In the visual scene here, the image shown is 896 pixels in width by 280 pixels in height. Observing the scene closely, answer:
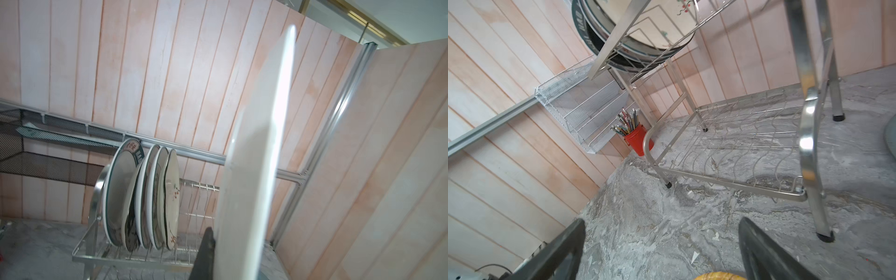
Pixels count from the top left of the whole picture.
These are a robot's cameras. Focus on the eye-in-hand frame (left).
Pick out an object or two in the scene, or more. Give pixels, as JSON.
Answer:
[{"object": "sunburst plate", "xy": [252, 181]}]

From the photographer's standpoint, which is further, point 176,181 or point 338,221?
point 338,221

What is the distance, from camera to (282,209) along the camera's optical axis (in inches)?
32.80

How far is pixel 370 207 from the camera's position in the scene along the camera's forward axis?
1.731 feet

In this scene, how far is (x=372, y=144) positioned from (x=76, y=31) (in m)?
1.02

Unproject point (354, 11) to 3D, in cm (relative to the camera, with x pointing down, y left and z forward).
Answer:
(-76.6, -83.2, 96.8)

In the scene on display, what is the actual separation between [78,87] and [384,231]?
3.439 ft

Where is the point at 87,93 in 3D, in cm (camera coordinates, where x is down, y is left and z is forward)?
(-15.6, 43.0, 51.2)

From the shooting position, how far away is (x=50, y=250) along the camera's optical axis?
49.9 centimetres

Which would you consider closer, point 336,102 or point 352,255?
point 352,255

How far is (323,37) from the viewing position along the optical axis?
1.951 feet

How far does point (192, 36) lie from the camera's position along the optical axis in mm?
530

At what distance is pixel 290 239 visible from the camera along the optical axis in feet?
2.58

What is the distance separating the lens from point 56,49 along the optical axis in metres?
0.46

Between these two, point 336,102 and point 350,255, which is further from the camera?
point 336,102

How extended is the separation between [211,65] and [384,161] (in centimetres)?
66.1

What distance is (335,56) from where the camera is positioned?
62.1 cm

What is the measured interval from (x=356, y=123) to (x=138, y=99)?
838mm
